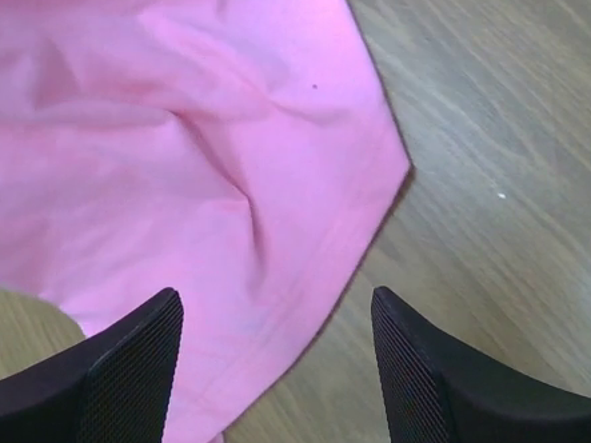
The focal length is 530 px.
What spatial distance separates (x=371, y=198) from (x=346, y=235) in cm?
2.2

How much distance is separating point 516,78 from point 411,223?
0.080 meters

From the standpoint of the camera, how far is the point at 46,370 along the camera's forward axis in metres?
0.090

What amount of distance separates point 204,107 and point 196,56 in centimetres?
3.1

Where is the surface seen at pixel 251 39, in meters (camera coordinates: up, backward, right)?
(0.100, -0.292, -0.024)

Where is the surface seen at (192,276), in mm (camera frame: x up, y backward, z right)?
(-31, -297, -58)

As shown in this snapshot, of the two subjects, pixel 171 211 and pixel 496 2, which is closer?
pixel 496 2

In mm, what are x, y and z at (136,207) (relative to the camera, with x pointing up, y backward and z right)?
(8, -312, -94)

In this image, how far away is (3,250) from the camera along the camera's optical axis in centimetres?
33.9

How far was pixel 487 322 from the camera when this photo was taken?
23.0cm

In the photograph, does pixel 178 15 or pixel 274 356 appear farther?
pixel 178 15

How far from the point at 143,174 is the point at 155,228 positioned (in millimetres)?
33

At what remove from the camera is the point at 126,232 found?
316mm

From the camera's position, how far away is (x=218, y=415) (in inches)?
11.07

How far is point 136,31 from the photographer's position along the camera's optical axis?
31.9 cm

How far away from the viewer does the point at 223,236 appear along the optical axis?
29.2 centimetres

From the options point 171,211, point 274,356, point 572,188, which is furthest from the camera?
point 171,211

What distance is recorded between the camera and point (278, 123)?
0.932 ft

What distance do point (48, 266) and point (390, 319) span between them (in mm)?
277

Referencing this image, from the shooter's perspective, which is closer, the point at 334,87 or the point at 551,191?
the point at 551,191

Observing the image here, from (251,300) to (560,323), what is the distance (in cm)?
14.8

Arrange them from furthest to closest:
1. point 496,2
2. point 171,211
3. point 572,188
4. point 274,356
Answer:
point 171,211 > point 274,356 > point 496,2 > point 572,188

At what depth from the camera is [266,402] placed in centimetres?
27.1
